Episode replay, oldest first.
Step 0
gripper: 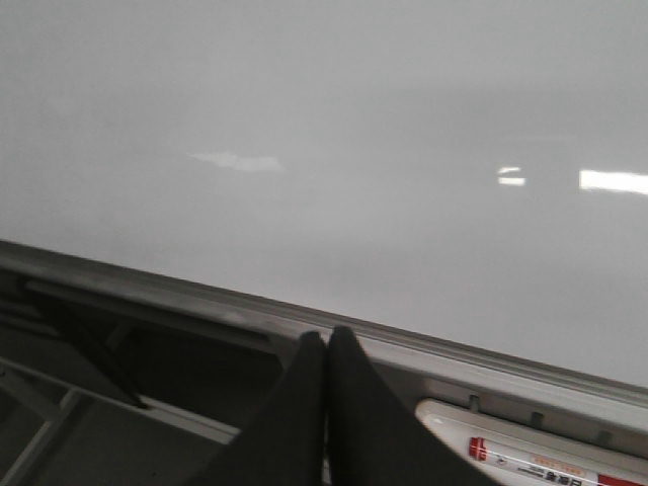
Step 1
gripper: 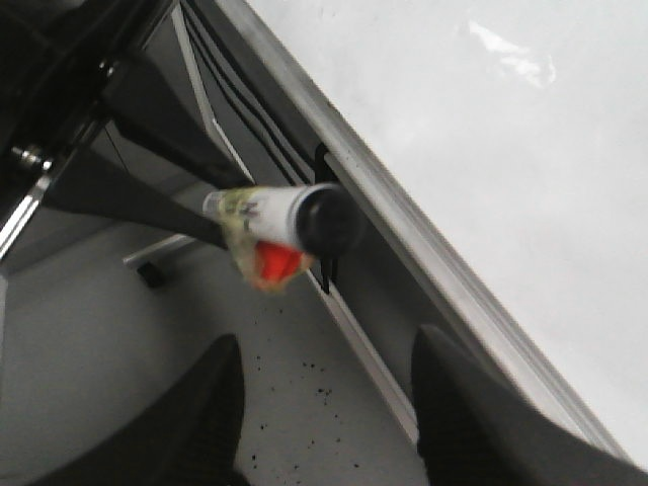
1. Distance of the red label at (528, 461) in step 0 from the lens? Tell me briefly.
34.1 centimetres or so.
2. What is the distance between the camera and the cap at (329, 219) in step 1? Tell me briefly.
Maybe 10.0 centimetres.
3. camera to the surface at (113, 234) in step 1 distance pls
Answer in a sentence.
It's roughly 133.7 centimetres from the lens.
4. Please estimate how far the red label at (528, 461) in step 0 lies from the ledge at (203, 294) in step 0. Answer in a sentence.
I get 24.7 centimetres.
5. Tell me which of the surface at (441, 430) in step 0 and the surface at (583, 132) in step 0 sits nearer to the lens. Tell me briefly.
Should be the surface at (583, 132) in step 0.
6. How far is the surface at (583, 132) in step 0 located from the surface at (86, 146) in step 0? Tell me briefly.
approx 27.4 centimetres
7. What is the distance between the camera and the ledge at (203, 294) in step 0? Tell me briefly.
28.8 centimetres from the camera.
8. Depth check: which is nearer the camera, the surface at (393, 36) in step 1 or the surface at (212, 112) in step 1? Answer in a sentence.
The surface at (393, 36) in step 1 is closer to the camera.
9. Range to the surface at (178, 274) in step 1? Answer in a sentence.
I'd estimate 127.2 centimetres.
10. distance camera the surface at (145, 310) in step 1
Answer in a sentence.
I'd estimate 122.9 centimetres.
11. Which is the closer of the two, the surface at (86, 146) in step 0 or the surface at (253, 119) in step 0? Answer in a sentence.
The nearer one is the surface at (253, 119) in step 0.
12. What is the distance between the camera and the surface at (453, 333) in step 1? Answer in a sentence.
The camera is 25.7 centimetres from the surface at (453, 333) in step 1.
